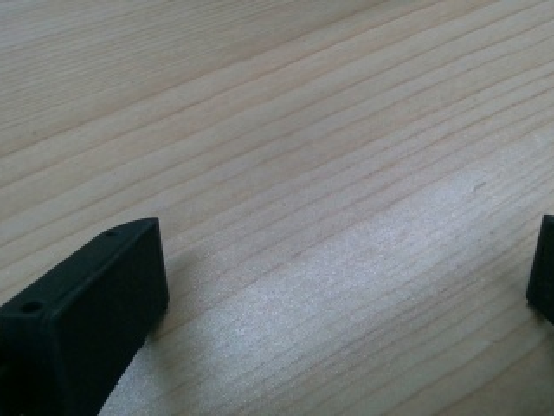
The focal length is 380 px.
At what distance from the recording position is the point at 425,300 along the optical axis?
121 mm

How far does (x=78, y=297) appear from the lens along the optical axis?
0.211ft

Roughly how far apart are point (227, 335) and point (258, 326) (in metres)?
0.010

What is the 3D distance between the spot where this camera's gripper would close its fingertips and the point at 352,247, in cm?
2.1

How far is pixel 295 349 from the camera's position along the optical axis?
118 mm

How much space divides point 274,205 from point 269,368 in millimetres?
56

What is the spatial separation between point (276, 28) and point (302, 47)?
0.060 feet

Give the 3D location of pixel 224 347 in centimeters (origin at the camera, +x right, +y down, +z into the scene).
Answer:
(-1.6, 4.4, 12.0)

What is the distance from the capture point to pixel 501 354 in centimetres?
11.2

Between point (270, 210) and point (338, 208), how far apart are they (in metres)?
0.025

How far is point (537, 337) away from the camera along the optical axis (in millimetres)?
113

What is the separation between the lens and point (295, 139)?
0.153 metres

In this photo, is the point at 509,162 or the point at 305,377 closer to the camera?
the point at 305,377

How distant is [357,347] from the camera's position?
0.382 feet

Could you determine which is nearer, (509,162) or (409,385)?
(409,385)

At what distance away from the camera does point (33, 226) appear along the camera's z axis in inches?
5.66

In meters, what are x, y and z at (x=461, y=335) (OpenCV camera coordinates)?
(0.059, 0.041, 0.115)

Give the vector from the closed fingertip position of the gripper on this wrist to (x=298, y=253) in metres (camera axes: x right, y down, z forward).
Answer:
(-0.011, 0.008, 0.019)

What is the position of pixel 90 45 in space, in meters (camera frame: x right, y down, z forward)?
(-0.089, -0.078, 0.188)

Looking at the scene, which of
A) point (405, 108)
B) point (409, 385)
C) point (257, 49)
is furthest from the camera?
point (257, 49)

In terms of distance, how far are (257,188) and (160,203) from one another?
3.7cm

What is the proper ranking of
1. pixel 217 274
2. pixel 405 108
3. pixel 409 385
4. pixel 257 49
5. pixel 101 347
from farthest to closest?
1. pixel 257 49
2. pixel 405 108
3. pixel 217 274
4. pixel 409 385
5. pixel 101 347

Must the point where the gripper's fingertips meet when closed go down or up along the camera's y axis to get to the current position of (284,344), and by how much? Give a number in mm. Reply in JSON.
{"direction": "down", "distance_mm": 35}

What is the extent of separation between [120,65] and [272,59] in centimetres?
7.1

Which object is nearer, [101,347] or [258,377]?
[101,347]

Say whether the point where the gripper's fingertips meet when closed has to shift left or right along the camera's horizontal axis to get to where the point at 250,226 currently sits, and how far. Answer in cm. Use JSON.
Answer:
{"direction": "left", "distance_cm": 2.8}

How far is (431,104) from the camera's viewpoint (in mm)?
156
